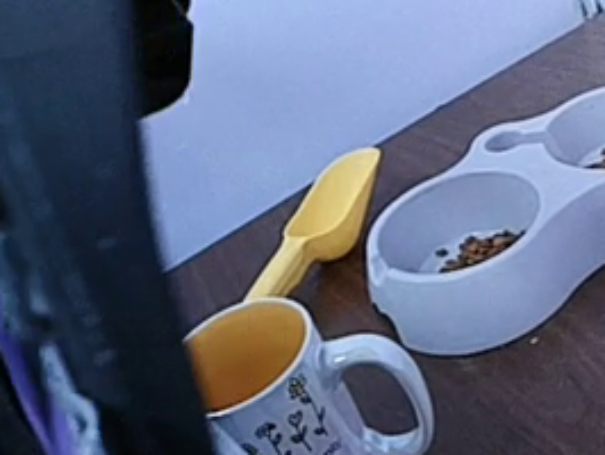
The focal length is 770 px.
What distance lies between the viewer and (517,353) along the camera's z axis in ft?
1.572

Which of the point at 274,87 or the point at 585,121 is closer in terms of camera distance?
the point at 585,121

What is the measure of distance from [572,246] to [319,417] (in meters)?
0.227

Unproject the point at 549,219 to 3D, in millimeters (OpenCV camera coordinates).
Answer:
(162, -8, 492)

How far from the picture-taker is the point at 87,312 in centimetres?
5.9

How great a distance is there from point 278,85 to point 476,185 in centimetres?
29.7

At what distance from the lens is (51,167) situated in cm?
5.9

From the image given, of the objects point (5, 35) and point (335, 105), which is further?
point (335, 105)

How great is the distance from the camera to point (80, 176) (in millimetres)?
59

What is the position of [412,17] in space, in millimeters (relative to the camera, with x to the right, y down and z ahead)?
(128, -235, 844)

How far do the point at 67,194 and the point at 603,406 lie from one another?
1.368 ft

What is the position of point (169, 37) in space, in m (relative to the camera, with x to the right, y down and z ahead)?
(-0.020, -0.030, 0.116)

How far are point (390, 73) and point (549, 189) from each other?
0.368 meters

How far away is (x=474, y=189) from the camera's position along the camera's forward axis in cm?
58.5

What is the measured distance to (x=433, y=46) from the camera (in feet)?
2.830

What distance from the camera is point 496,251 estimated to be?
0.540 meters

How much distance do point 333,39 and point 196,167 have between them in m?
0.201

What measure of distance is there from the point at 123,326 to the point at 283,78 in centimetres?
76.7

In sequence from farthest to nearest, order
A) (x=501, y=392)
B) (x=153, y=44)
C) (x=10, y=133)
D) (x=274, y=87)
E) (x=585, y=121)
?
(x=274, y=87) → (x=585, y=121) → (x=501, y=392) → (x=153, y=44) → (x=10, y=133)

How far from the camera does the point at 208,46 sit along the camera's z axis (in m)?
0.771

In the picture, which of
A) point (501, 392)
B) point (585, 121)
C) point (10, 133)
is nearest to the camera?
point (10, 133)

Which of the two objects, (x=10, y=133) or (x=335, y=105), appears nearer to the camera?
(x=10, y=133)

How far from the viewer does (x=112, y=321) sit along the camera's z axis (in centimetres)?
5.9
